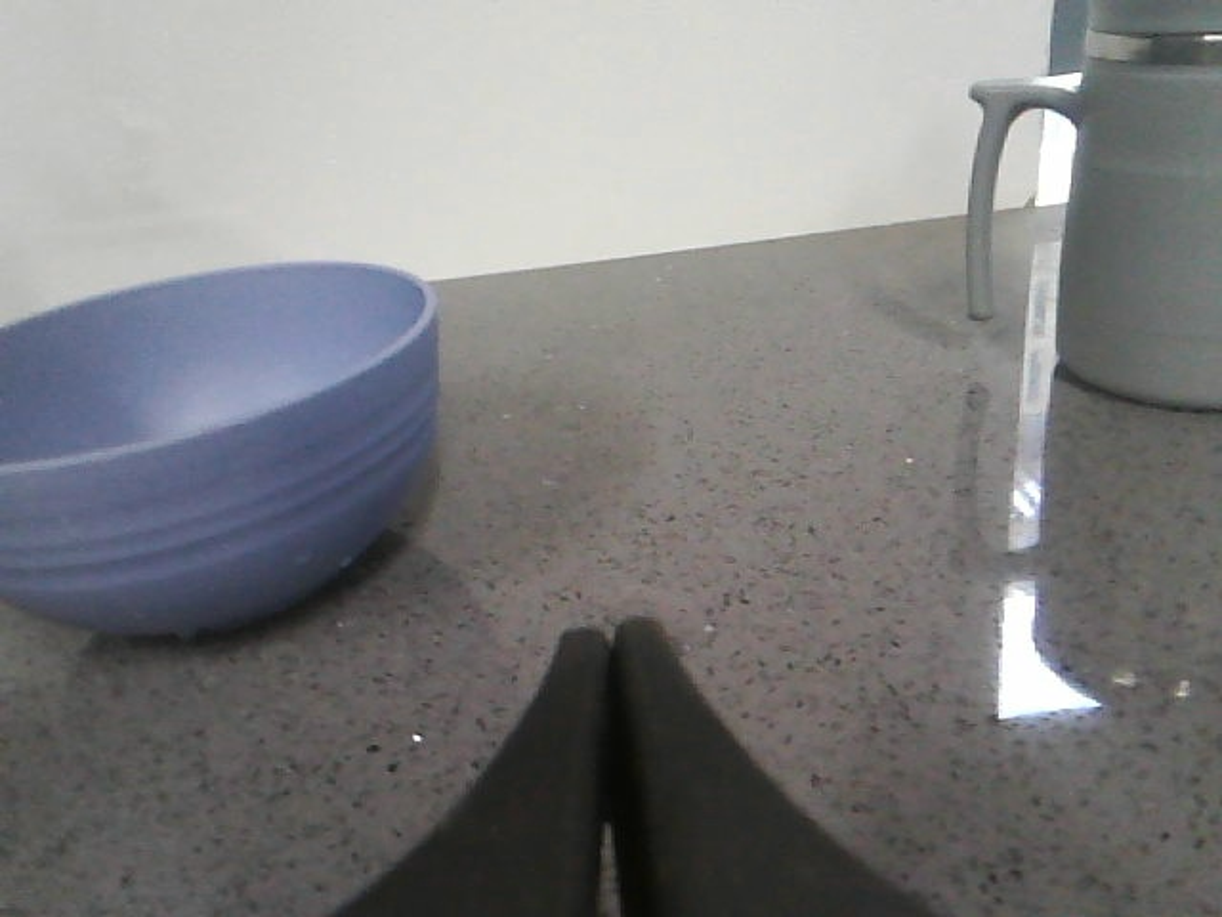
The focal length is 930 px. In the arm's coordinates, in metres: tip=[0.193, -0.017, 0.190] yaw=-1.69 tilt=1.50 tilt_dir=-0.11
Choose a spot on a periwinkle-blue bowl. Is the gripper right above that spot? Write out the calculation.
Periwinkle-blue bowl: pixel (214, 434)
Where the gripper would land: below the picture
Offset right in the picture ≈ -0.085 m
Offset up in the picture ≈ 0.091 m
Picture right, in the arm's axes = (cos(yaw), sin(yaw)) = (cos(-1.69), sin(-1.69)) = (-0.119, -0.993)
Picture up, in the arm's axes = (-sin(yaw), cos(yaw)) = (0.993, -0.119)
Move = offset right × picture right + offset up × picture up = -0.085 × (-0.119, -0.993) + 0.091 × (0.993, -0.119) = (0.100, 0.074) m
Target = tip + move = (0.193, -0.017) + (0.100, 0.074) = (0.293, 0.057) m
Distance to move = √(0.100² + 0.074²) = 0.124 m
Lined up (within 0.02 m)? 0.124 ≥ 0.02, so no
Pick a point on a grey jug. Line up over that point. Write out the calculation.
Grey jug: pixel (1138, 304)
Where the gripper would land: below the picture
Offset right in the picture ≈ 0.173 m
Offset up in the picture ≈ 0.208 m
Picture right, in the arm's axes = (cos(yaw), sin(yaw)) = (cos(-1.69), sin(-1.69)) = (-0.119, -0.993)
Picture up, in the arm's axes = (-sin(yaw), cos(yaw)) = (0.993, -0.119)
Move = offset right × picture right + offset up × picture up = 0.173 × (-0.119, -0.993) + 0.208 × (0.993, -0.119) = (0.186, -0.197) m
Target = tip + move = (0.193, -0.017) + (0.186, -0.197) = (0.379, -0.214) m
Distance to move = √(0.186² + (-0.197)²) = 0.271 m
Lined up already (within 0.02 m)? 0.271 ≥ 0.02, so no
